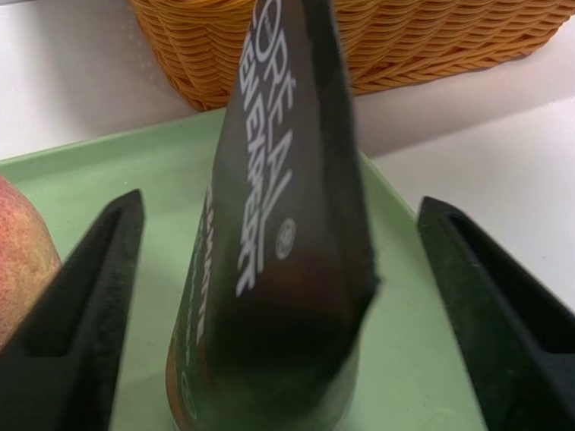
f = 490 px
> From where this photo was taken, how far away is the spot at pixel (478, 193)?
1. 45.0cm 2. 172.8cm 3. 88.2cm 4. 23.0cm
4
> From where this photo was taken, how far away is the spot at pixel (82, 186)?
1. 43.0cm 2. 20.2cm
2
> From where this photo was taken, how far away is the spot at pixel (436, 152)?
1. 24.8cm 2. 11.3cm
1
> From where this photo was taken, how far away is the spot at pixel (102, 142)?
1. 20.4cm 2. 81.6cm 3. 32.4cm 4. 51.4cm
1
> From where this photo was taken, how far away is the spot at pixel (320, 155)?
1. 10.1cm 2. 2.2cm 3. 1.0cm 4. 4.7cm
4
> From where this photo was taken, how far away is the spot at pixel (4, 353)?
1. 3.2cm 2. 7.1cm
2
